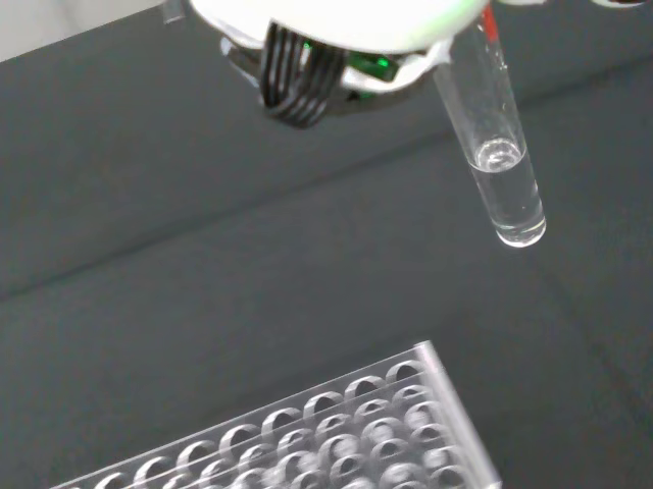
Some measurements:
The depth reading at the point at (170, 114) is 0.60 m.
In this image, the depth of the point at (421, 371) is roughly 0.34 m.
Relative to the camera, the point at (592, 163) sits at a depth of 0.48 m.
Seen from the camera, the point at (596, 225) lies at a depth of 0.45 m.
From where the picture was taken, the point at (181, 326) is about 0.46 m away.
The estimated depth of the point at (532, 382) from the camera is 0.39 m.
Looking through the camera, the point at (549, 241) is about 0.45 m away.
